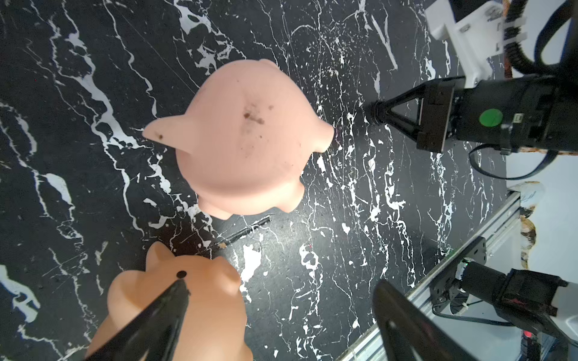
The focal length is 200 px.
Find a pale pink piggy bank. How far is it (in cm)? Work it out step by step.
Position in the image: (250, 131)
Edges: (201, 86), (296, 206)
Apparent size = √((296 - 201)² + (206 - 86)²) = 153 px
True size ≈ 10.2 cm
Depth = focal length × true size / apparent size = 200 × 10.2 / 153 = 13.3 cm
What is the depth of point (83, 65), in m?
0.16
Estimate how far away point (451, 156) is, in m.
0.39
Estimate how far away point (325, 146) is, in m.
0.16
